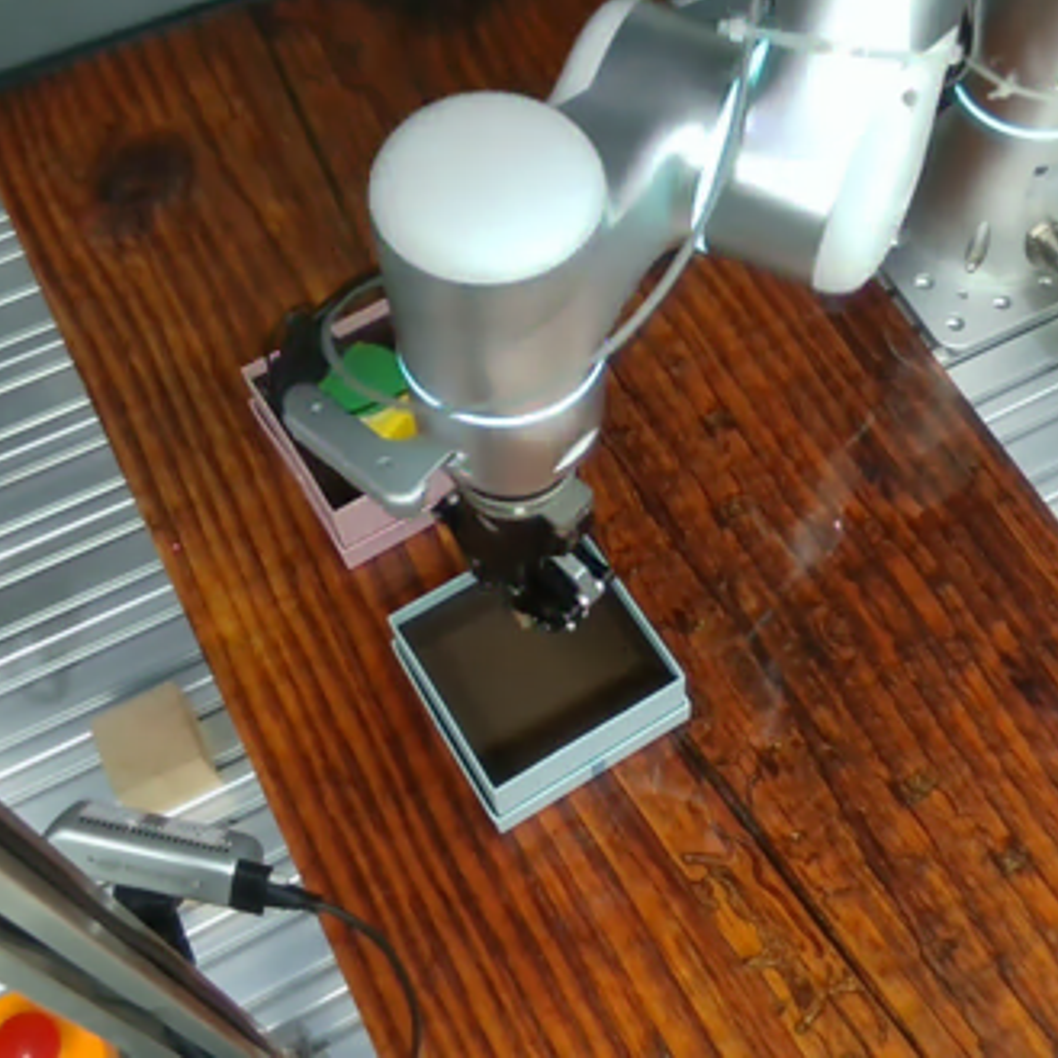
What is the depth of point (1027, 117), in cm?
106.8
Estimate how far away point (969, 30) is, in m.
1.06
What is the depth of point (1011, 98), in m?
1.06
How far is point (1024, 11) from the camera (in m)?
1.00
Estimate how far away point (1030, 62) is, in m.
1.02
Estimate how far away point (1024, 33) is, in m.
1.01
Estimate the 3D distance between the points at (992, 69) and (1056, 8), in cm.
7.8
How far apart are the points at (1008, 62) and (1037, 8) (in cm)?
5.3
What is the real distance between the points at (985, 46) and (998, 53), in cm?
1.2
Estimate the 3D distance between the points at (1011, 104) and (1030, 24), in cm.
7.4
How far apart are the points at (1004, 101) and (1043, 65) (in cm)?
4.6
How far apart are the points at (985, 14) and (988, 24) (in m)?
0.007
